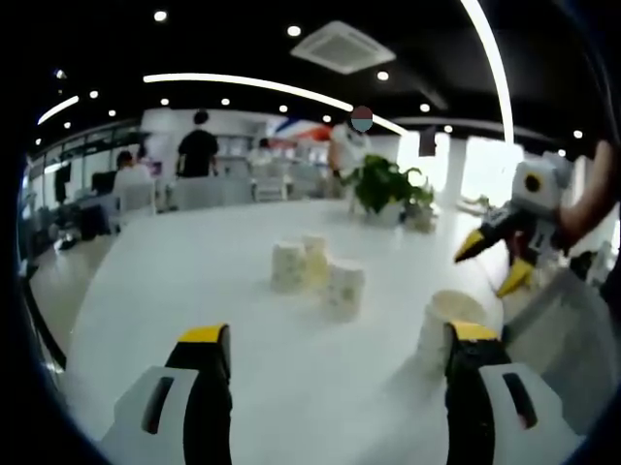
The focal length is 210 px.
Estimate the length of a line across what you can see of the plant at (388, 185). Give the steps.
Real span ≈ 23.8 cm
Edges: (364, 162), (405, 201)
Span in the image = √((405 - 364)² + (201 - 162)²) = 57 px
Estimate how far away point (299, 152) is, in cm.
507.8
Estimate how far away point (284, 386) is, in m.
0.174
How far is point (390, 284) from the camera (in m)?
0.407
